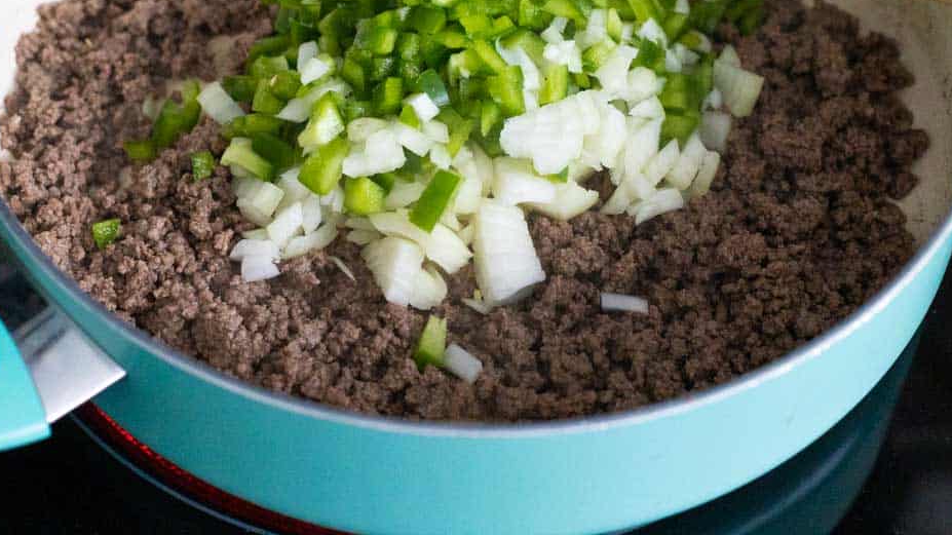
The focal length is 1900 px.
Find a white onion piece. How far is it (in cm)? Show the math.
Position in the image: (503, 253)
Endpoints: (493, 200), (512, 301)
Size in the image = √((512 - 493)² + (301 - 200)²) = 103 px
Physical size ≈ 2.6 cm
Distance from the camera = focal length · physical size / size in the image = 1900 · 2.6 / 103 = 48.0 cm
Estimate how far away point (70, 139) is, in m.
0.508
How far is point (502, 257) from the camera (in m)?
0.480
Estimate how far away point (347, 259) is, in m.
0.488
